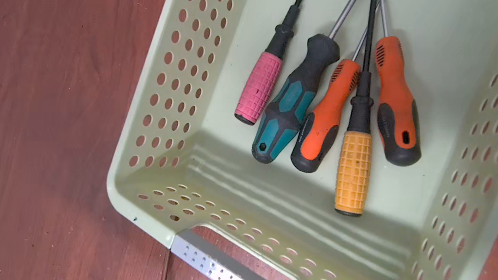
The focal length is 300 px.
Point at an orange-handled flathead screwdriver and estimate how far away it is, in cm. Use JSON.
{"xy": [319, 129], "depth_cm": 21.5}
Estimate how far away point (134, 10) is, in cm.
32.1
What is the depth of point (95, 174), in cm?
32.4
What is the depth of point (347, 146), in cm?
21.3
